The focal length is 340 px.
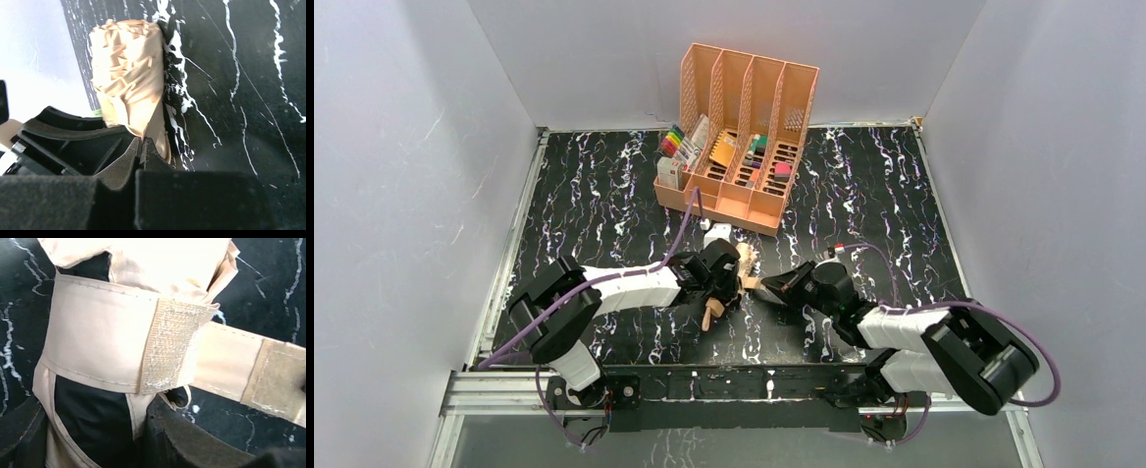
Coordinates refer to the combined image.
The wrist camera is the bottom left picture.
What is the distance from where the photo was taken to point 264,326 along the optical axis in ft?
0.62

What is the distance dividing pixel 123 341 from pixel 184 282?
0.078 ft

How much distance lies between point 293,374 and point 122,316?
0.08m

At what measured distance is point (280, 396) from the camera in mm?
140

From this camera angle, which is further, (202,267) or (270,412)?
(270,412)

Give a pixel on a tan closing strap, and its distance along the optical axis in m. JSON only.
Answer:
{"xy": [228, 363], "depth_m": 0.144}

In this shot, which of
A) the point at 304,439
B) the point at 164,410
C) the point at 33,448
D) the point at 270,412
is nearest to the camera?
the point at 33,448

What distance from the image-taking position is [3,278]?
13.0cm

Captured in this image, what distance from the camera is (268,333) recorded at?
0.19m

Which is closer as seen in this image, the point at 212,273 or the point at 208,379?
the point at 212,273

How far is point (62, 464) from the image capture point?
0.10m

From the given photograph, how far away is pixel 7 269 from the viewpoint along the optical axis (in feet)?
0.43

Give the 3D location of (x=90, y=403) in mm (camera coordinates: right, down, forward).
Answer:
(-18, 15, 97)

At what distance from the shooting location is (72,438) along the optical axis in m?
0.10

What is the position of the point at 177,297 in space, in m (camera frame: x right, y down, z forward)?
(0.006, -0.015, 0.095)

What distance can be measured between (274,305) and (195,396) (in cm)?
6.4

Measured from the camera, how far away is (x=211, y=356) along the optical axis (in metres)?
0.14

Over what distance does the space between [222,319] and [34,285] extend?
0.10 m
